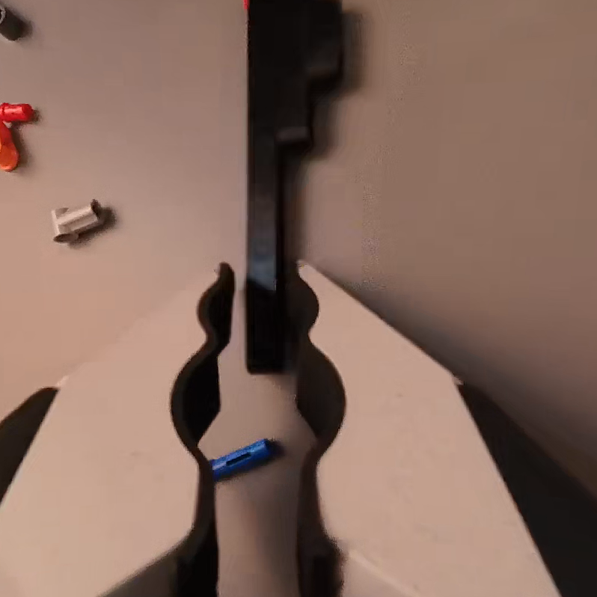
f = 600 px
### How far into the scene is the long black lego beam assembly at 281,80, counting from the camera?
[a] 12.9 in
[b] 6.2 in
[b] 6.2 in

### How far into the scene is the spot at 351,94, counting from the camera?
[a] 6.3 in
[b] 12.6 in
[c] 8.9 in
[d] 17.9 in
[a] 6.3 in

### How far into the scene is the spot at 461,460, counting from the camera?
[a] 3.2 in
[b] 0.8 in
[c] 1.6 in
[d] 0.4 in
[a] 3.2 in

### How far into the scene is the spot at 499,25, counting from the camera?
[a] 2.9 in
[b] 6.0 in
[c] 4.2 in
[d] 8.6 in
[b] 6.0 in

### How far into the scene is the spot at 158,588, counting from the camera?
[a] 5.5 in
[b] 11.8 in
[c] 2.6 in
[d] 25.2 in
[c] 2.6 in

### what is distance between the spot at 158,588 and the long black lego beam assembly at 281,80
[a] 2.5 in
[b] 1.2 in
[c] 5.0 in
[c] 5.0 in

